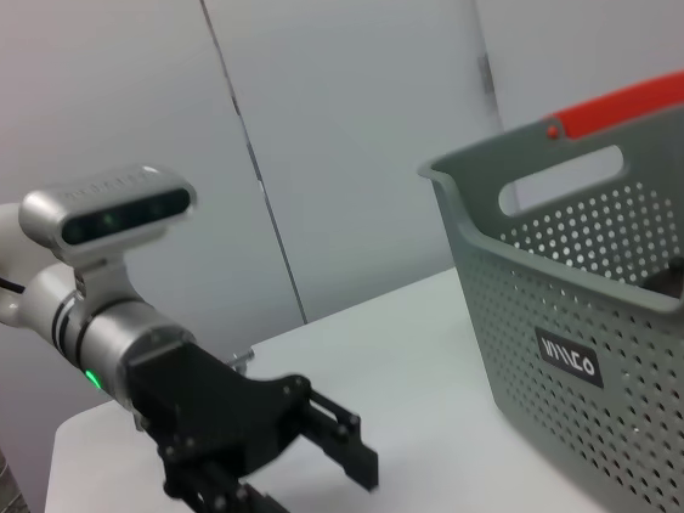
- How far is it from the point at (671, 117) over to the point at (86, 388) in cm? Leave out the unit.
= 70.8
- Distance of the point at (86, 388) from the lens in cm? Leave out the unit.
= 90.4
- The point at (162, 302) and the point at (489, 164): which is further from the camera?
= point at (162, 302)
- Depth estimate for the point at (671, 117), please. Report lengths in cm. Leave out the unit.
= 58.0
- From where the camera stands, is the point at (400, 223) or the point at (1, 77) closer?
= point at (1, 77)
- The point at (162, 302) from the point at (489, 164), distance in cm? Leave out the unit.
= 49.1
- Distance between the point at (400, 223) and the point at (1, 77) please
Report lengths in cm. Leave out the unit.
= 48.2
